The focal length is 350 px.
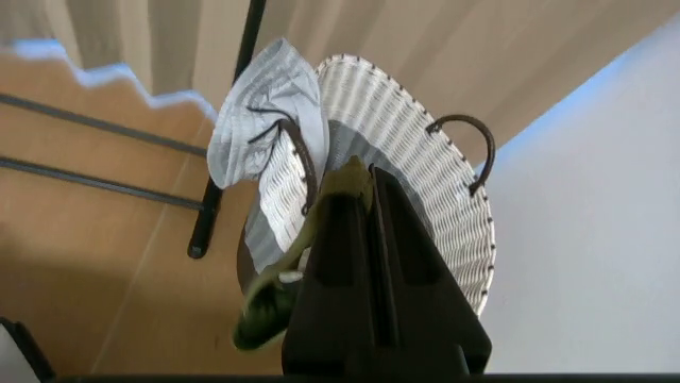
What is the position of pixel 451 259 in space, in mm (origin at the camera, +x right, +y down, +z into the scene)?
(191, 110, 590)

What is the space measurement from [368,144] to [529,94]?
0.429 metres

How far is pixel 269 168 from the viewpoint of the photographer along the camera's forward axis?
478mm

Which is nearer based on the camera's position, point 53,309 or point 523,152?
point 53,309

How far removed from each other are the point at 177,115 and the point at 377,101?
1.748ft

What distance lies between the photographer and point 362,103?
70.1cm

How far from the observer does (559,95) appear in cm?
81.2

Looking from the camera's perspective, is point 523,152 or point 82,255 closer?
point 82,255

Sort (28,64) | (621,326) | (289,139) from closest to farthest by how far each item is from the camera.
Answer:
(289,139)
(621,326)
(28,64)

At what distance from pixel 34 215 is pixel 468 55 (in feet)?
3.192

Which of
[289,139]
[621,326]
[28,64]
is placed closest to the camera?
[289,139]

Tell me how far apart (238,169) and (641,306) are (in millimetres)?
702

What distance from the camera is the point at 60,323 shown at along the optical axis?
0.612 metres

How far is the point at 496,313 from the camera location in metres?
0.833

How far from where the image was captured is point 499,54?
2.586 ft

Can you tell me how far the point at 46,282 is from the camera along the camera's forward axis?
62.9cm

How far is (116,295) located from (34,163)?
327mm

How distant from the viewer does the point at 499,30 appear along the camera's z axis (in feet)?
2.439

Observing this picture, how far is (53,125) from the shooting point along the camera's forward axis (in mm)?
751

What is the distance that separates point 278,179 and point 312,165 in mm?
67

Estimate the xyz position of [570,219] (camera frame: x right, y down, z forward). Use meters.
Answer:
(0.492, 0.054, 0.733)

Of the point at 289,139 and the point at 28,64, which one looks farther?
the point at 28,64

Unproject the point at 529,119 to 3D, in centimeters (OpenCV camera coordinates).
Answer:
(48.6, -18.9, 87.7)
